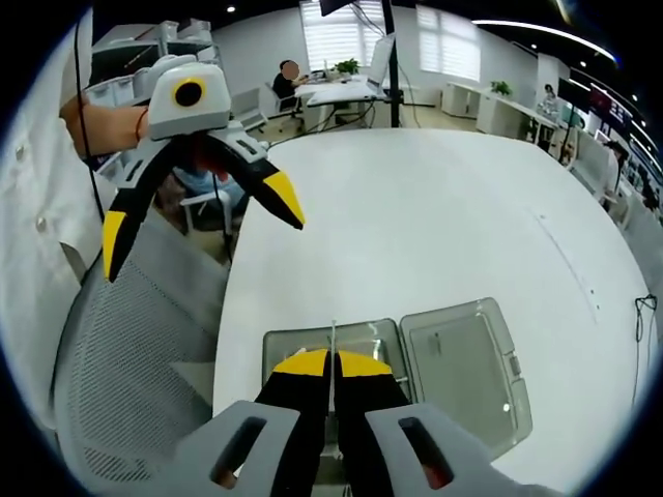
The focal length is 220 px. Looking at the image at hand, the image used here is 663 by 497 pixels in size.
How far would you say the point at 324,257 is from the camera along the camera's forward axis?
0.956ft

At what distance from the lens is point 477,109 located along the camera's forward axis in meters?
3.054

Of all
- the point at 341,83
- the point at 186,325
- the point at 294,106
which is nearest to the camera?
the point at 186,325

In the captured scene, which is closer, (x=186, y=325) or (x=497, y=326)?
(x=497, y=326)

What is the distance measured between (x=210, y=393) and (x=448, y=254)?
36.1 centimetres

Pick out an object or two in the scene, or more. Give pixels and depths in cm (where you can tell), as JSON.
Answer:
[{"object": "grey mesh chair", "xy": [125, 353]}, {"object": "box", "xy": [285, 343], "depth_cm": 17.9}]

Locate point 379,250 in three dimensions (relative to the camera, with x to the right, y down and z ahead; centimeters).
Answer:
(6.4, -0.4, 28.9)

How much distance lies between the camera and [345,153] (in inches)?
19.73

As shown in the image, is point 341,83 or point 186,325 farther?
point 341,83

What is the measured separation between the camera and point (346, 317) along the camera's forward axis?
231 millimetres

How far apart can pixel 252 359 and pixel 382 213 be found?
0.909 ft

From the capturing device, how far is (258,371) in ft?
0.647

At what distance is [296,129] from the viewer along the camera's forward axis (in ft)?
9.630

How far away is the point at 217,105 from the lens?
0.443 feet

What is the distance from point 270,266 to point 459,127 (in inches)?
158.57

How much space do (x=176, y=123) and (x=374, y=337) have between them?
0.845ft

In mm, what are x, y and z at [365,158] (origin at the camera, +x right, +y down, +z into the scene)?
(77, -219, 472)

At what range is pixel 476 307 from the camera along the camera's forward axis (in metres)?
0.185
